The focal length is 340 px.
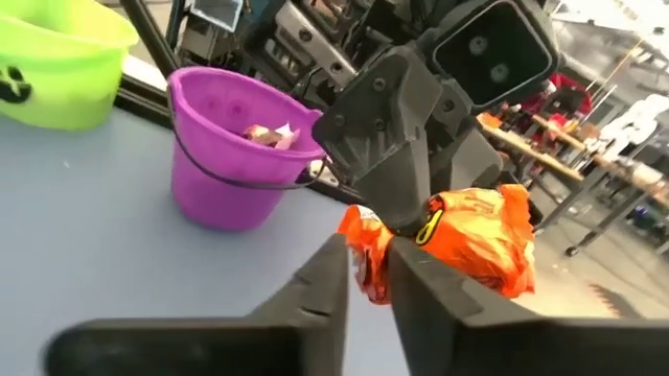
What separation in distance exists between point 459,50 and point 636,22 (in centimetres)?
518.0

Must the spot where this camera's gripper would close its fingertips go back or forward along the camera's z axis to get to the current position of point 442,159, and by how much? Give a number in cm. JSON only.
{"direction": "forward", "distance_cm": 5.3}

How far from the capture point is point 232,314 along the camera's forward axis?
301 millimetres

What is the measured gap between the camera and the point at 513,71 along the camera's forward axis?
6.54 inches

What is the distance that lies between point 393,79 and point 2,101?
0.43 meters

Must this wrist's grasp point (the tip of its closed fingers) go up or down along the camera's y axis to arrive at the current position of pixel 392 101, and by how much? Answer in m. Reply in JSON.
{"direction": "up", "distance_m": 0.056}

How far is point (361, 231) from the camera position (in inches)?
4.53

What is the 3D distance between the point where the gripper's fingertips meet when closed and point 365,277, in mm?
10

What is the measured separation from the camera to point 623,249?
14.873 ft

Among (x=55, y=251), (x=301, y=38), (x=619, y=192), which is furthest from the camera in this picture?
(x=619, y=192)

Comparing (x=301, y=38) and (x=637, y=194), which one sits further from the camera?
(x=637, y=194)

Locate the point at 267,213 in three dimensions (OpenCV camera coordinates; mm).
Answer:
(-77, 27, 379)

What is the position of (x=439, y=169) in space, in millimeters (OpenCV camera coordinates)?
(47, -9, 154)

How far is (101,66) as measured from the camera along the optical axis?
35.9 centimetres

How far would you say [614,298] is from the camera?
316.8 centimetres

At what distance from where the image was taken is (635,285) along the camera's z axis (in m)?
3.68

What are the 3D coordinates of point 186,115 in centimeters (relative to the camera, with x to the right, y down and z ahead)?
(-12.3, -6.1, 27.8)

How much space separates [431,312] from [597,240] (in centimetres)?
549.0

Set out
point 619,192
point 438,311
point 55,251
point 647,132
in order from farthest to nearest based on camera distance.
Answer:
point 619,192 → point 647,132 → point 55,251 → point 438,311

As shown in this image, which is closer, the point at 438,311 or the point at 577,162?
the point at 438,311

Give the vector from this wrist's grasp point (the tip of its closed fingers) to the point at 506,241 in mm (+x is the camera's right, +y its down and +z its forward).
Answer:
(45, -1, 1)

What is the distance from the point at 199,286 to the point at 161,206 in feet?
0.36

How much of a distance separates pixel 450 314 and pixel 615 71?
508.1cm

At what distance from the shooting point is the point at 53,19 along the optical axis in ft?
1.32

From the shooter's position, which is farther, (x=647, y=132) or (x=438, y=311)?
(x=647, y=132)

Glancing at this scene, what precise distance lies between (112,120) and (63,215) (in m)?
0.19

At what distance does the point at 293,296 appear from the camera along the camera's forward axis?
0.07 m
